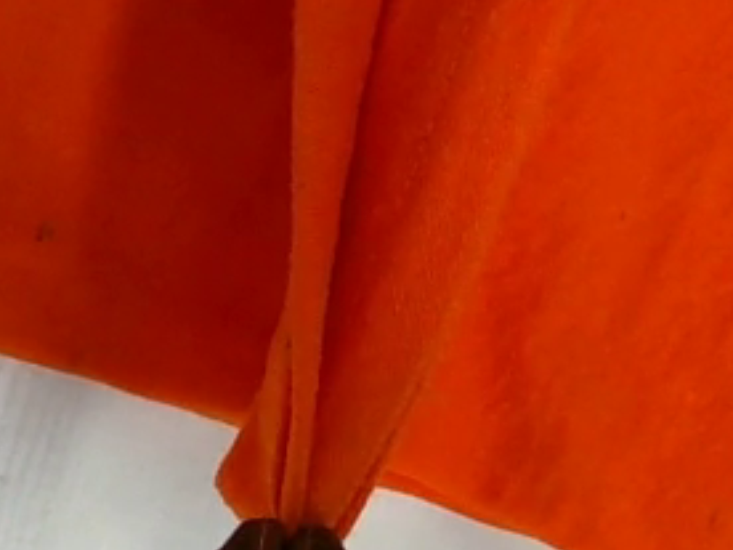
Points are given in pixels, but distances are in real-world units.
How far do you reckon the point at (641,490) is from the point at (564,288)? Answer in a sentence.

Measured in 3D, the distance from the point at (641,490) to the point at (564,288) is 4.9 cm.

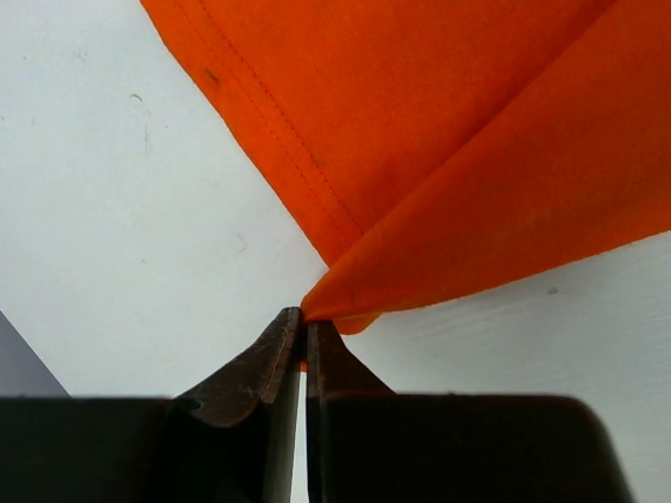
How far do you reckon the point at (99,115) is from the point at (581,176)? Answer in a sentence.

Measured in 3D, the distance from the point at (99,115) to the point at (581,176) is 16.9 cm.

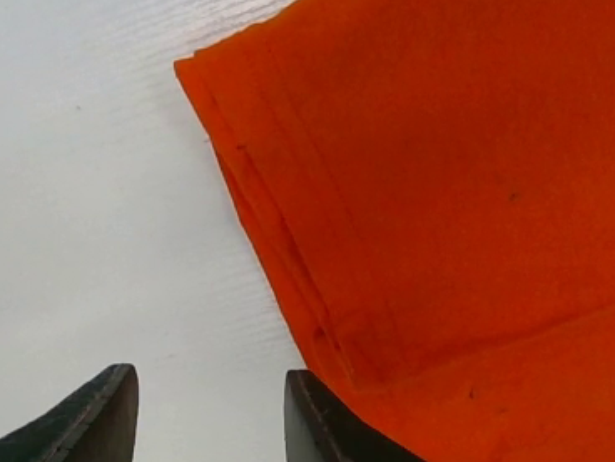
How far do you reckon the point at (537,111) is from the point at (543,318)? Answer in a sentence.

Measured in 3D, the distance from the point at (537,111) to the point at (543,318) is 7.0 cm.

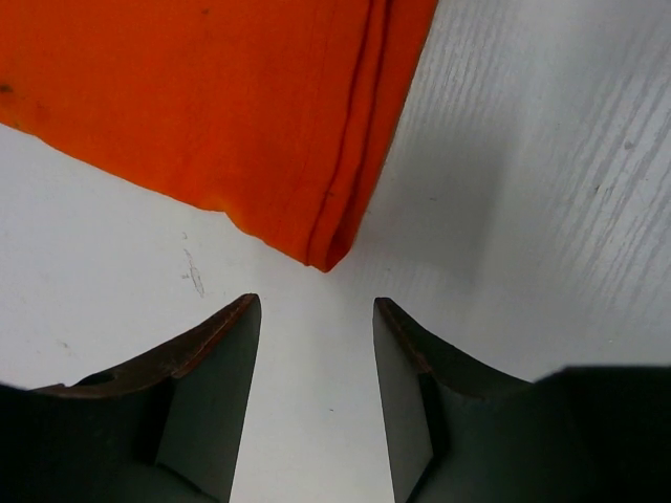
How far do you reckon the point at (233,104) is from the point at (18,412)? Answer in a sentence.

Measured in 3D, the distance from the point at (233,104) to the point at (18,412) is 15.6 cm.

